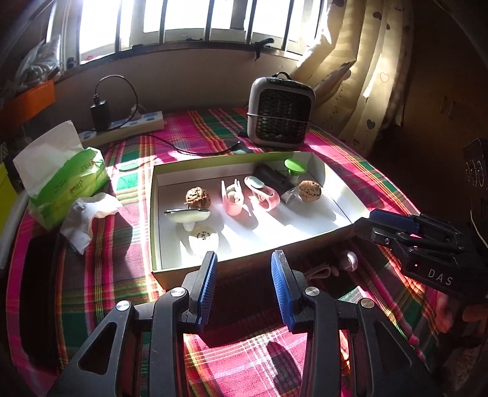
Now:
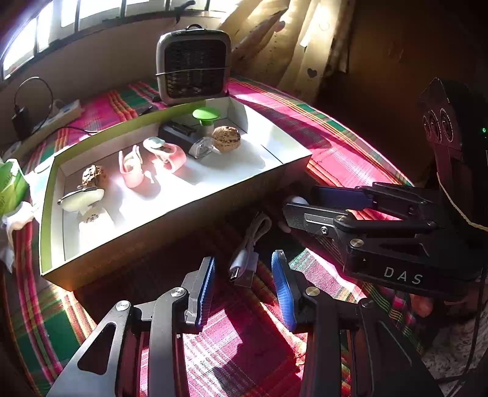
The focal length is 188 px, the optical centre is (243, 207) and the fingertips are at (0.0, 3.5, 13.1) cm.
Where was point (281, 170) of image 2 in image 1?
[350, 227]
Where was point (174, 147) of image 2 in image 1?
[271, 191]
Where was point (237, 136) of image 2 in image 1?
[319, 191]
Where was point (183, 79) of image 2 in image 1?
[271, 124]
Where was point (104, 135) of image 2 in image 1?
[205, 162]
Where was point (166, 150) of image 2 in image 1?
[264, 191]
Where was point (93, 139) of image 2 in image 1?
[194, 162]
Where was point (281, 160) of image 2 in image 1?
[348, 217]
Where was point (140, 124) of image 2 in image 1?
[238, 161]
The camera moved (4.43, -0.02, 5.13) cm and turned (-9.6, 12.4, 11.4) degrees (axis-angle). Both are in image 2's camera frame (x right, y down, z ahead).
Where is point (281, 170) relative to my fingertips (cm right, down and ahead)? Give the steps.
In image 1: (350, 227)
Lens distortion: too large to triangulate
Estimated depth ≈ 14.9 cm
Right of the camera ≈ 3.0 cm
Down from the camera ≈ -3.1 cm
Offset = (right, down, depth) - fingertips = (3.0, -3.1, 14.9) - (0.0, 3.5, 13.1) = (3.0, -6.6, 1.8) cm
Between the fingers? no
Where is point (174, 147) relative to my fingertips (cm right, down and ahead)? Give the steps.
In image 1: (271, 191)
Lens distortion: too large to triangulate
Estimated depth ≈ 16.4 cm
Right of the camera ≈ -6.6 cm
Down from the camera ≈ -5.7 cm
Offset = (right, down, depth) - fingertips = (-6.6, -5.7, 16.4) - (0.0, 3.5, 13.1) = (-6.6, -9.2, 3.3) cm
Between the fingers? no
